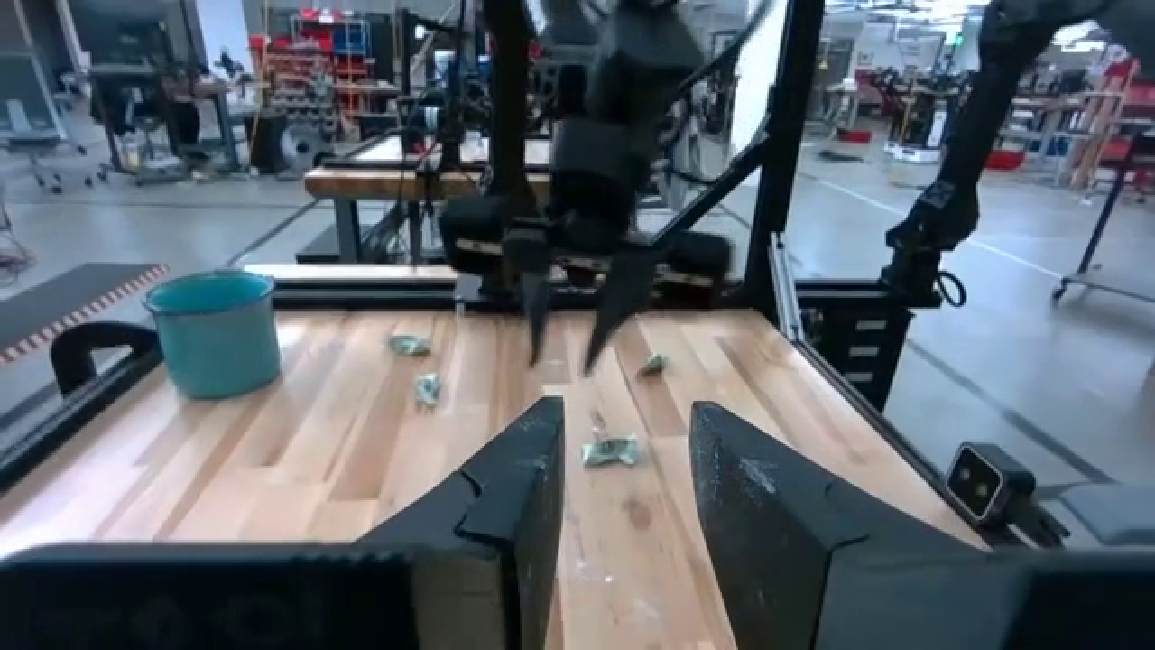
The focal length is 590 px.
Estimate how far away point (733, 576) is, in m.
0.085
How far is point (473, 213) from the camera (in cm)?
37.1
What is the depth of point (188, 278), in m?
0.582
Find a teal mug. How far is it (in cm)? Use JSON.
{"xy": [213, 309], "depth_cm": 53.0}
